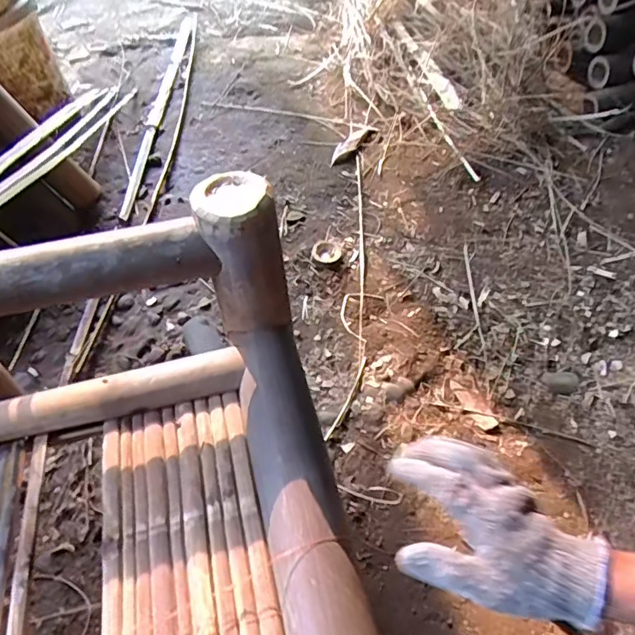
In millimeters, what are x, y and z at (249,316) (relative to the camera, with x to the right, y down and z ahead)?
(-70, -1, 540)

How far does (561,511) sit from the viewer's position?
0.76 m

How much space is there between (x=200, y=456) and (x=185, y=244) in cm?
20.2

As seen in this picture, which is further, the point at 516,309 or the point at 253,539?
the point at 516,309

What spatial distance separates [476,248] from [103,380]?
0.83m

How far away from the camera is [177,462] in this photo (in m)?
0.50

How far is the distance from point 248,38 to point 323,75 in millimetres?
354

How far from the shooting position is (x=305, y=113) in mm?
1411

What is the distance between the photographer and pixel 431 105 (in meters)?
1.36

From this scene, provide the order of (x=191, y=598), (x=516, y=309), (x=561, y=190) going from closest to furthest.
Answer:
(x=191, y=598) → (x=516, y=309) → (x=561, y=190)

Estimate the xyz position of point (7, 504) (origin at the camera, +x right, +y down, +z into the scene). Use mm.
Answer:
(-284, 172, 476)

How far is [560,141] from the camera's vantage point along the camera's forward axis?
129.5 cm

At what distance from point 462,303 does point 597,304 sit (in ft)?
0.85

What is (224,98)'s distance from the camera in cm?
150.6

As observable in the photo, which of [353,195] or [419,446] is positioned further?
[353,195]

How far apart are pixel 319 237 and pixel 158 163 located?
476 mm

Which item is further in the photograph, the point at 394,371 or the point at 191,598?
the point at 394,371

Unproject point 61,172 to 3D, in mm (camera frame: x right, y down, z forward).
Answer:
(-561, -317, 1140)

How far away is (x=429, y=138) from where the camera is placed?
1.31 metres

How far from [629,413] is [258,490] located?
2.231 feet

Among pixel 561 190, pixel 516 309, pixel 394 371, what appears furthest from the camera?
pixel 561 190

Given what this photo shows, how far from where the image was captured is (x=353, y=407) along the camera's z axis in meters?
0.87

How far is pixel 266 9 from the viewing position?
175.5 cm
